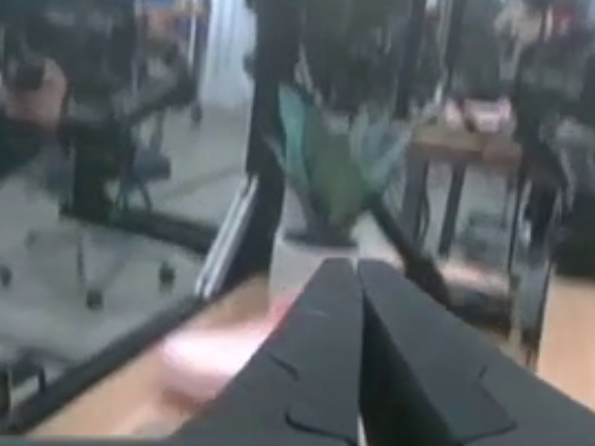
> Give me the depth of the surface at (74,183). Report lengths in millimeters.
954mm
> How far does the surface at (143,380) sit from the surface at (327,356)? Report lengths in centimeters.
55.0cm
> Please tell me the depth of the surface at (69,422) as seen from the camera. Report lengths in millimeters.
533mm
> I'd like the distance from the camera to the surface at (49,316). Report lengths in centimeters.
256.5cm
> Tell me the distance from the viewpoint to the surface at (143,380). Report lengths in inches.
23.6in
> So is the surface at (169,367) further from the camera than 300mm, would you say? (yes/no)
yes
